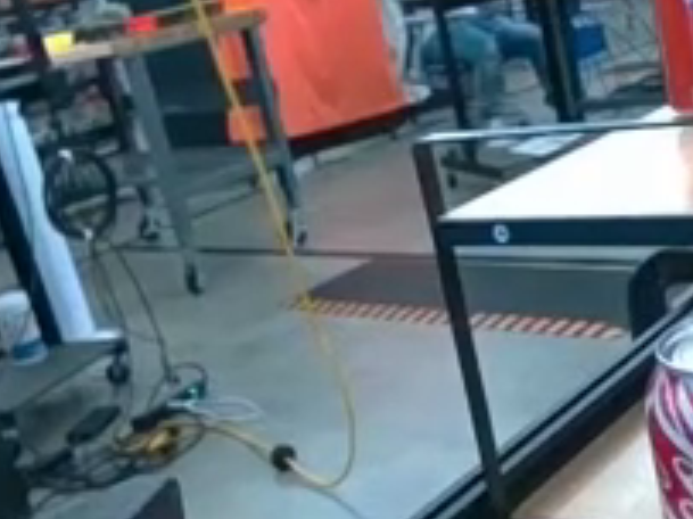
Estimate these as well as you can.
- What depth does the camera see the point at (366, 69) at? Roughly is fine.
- 16 ft
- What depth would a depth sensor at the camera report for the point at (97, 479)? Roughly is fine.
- 10 ft
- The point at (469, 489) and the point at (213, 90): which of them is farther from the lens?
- the point at (213, 90)
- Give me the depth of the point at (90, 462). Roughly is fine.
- 10 ft
